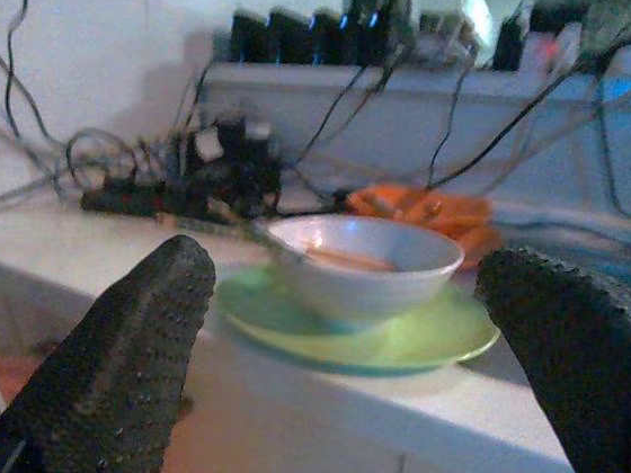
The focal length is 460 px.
Question: Compared with the spot at pixel (193, 154), is the spot at pixel (486, 420) closer to the camera?
Answer: yes

Question: If you measured straight from the spot at pixel (323, 140) to the spot at pixel (346, 256) with a ruler, what would you get (inches)? Just the number.
Answer: 19.0

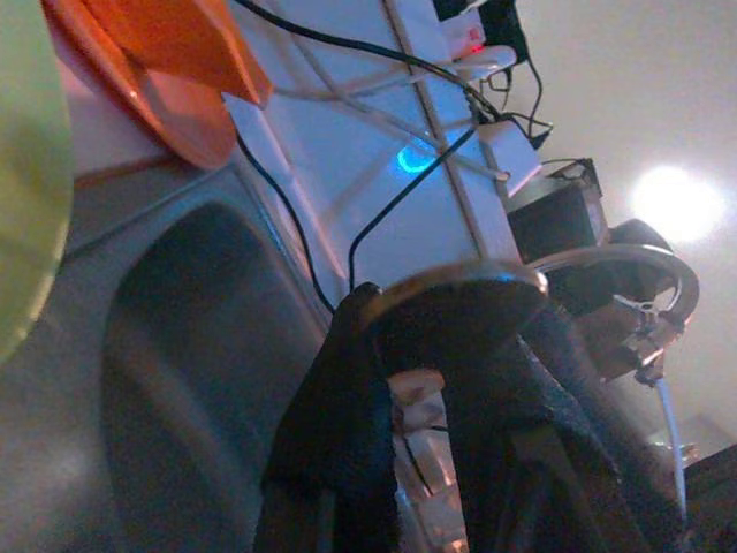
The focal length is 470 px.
Question: Compared with the spot at pixel (96, 65), is the spot at pixel (83, 256) closer to the camera?
Answer: yes

Question: If you measured straight from the spot at pixel (233, 68) to the spot at pixel (153, 62) with a ruler, what would you get (inches)? Just the number.
Answer: 1.6

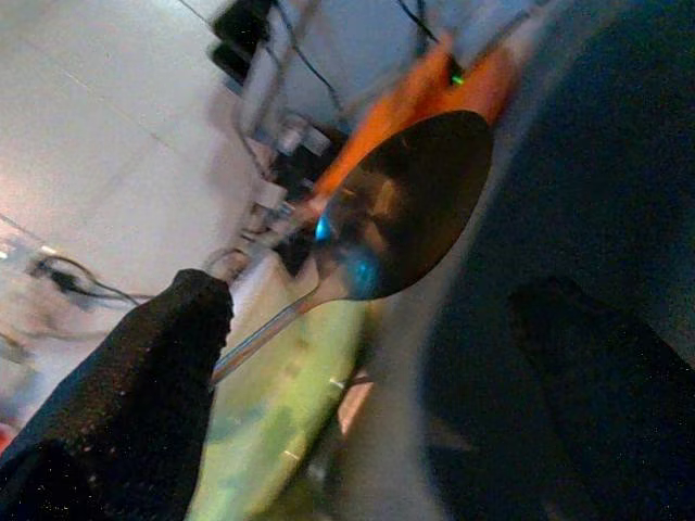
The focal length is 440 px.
Question: Compared with the spot at pixel (599, 377), is the spot at pixel (7, 251) closer to the camera?
Answer: no

Question: If you measured straight from the spot at pixel (268, 388) to the spot at pixel (159, 457) with a ruler, what would you get (inches)? Just the number.
Answer: 9.9

